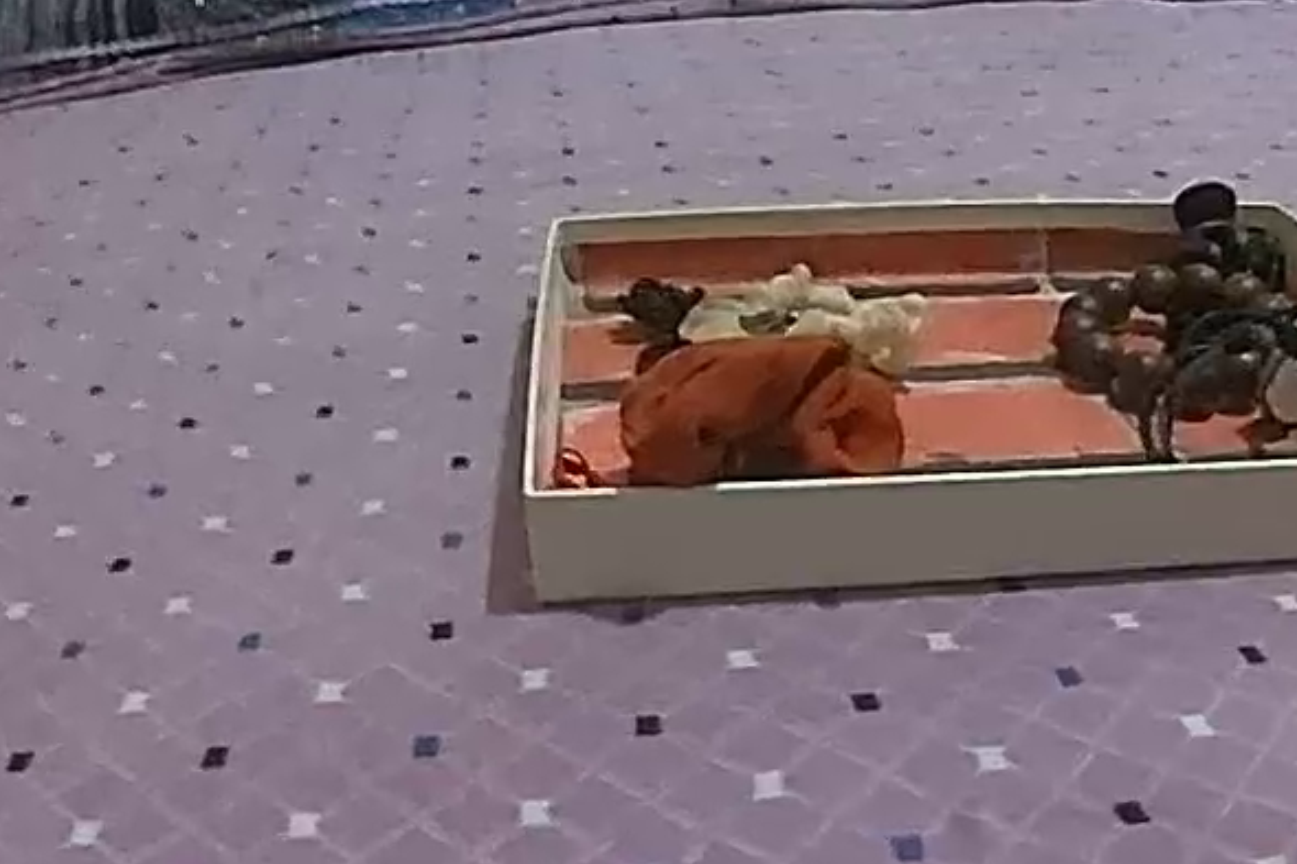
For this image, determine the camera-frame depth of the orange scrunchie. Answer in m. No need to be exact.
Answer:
roughly 0.35 m
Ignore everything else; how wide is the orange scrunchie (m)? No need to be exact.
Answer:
roughly 0.04 m
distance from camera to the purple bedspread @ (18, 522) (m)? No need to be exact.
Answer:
roughly 0.45 m
